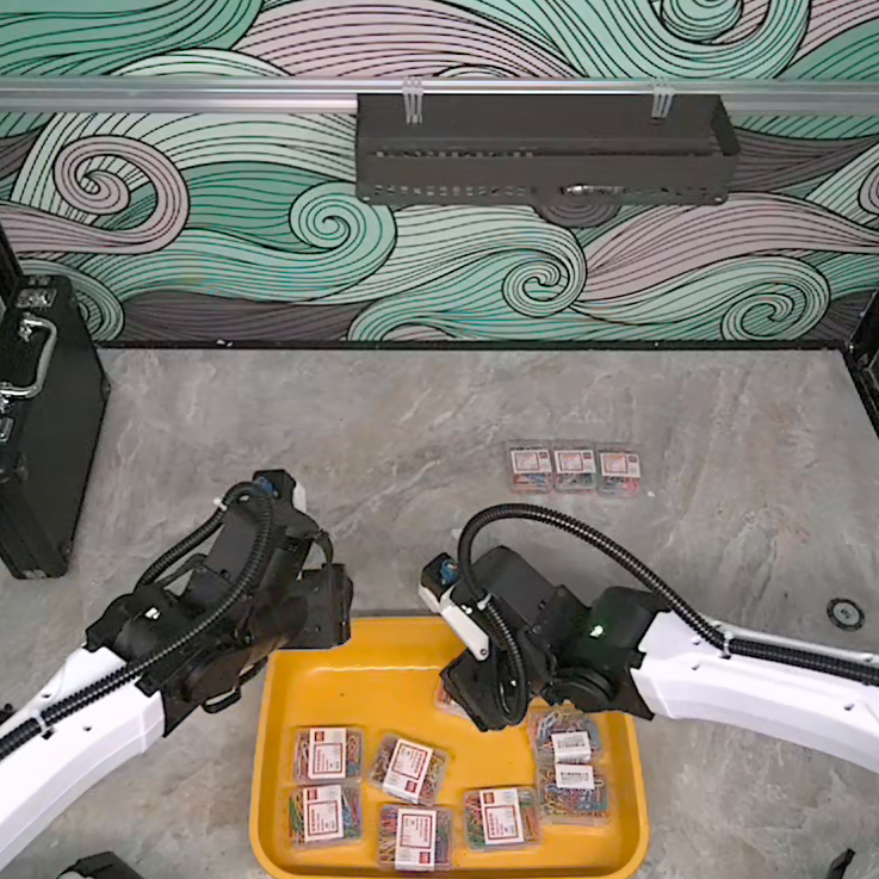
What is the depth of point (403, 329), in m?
1.254
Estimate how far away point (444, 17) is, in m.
0.908
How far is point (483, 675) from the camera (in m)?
0.744
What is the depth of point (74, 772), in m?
0.485
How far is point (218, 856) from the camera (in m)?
0.811
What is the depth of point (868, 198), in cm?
110.4
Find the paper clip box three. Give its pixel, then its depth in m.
(575, 469), 1.074 m
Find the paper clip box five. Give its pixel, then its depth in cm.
(404, 768), 83.1 cm
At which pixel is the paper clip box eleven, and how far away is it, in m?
(530, 468), 1.067 m
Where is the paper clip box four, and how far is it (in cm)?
(325, 756), 84.0 cm
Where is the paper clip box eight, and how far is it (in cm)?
(503, 817), 80.4 cm
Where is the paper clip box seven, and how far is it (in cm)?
(413, 839), 78.8 cm
